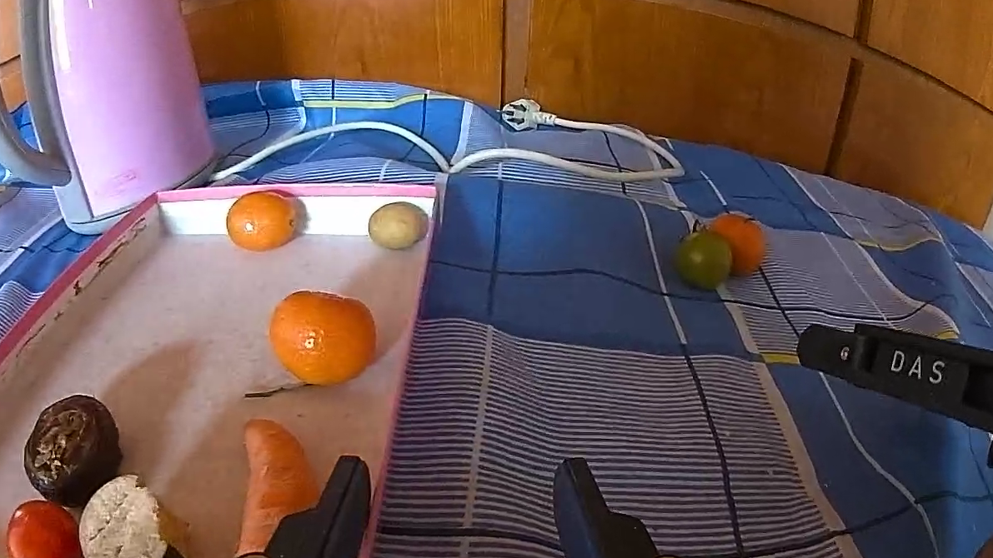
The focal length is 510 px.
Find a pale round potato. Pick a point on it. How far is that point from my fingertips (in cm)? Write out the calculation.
Where the fingertips would meet: at (460, 465), depth ≈ 13.1 cm
Pale round potato: at (398, 226), depth ≈ 26.6 cm
Ahead = object depth - fingertip depth = 26.6 - 13.1 = 13.5 cm
Right of the fingertips ≈ -3.3 cm
Down from the fingertips ≈ -9.1 cm
Distance = √(ahead² + right² + down²) = √(13.5² + (-3.3)² + (-9.1)²) = 16.6 cm
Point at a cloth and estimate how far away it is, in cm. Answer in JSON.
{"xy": [560, 338], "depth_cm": 23.1}
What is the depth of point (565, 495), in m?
0.107
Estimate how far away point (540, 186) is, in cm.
33.0
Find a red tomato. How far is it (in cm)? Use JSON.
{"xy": [42, 530], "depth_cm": 10.9}
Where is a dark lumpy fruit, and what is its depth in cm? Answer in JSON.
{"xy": [74, 455], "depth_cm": 13.4}
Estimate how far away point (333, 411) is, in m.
0.185
